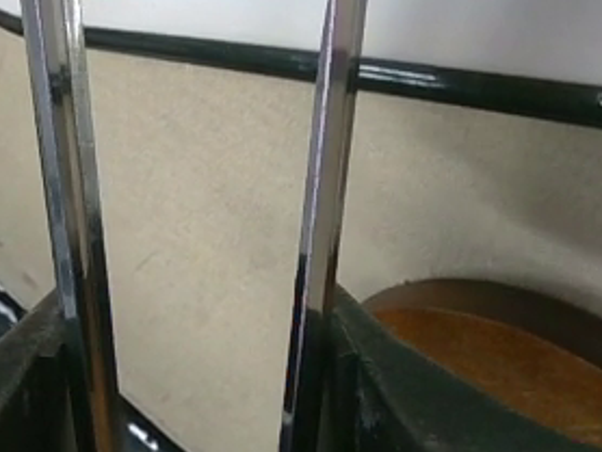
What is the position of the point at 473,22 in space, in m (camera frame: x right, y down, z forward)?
(0.028, -0.033, 0.141)

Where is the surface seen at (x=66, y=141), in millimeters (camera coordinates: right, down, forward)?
(-29, -10, 101)

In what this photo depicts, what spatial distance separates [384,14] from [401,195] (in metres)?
0.041

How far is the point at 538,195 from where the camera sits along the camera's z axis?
15.7 cm

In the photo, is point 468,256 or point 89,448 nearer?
point 89,448

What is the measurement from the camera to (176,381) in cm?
26.5

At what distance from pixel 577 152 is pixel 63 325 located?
3.55 inches

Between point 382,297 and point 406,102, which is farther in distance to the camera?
point 382,297

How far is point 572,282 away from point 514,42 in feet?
0.159

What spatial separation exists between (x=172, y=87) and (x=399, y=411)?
134 mm

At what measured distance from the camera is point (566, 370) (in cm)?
15.7

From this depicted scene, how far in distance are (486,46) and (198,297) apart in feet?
0.401

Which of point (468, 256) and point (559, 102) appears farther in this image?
point (468, 256)

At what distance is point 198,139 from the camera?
0.206 m

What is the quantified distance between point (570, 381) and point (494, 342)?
0.048ft

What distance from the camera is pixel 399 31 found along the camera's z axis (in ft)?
0.490

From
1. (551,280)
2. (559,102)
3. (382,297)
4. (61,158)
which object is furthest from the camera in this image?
(382,297)

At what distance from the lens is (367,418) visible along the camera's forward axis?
0.284ft

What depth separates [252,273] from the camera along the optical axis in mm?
217

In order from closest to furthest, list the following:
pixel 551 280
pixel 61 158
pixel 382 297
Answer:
1. pixel 61 158
2. pixel 551 280
3. pixel 382 297

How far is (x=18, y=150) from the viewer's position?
260 millimetres

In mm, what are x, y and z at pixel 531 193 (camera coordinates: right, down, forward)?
(41, -6, 158)

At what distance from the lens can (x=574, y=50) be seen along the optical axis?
0.133 metres
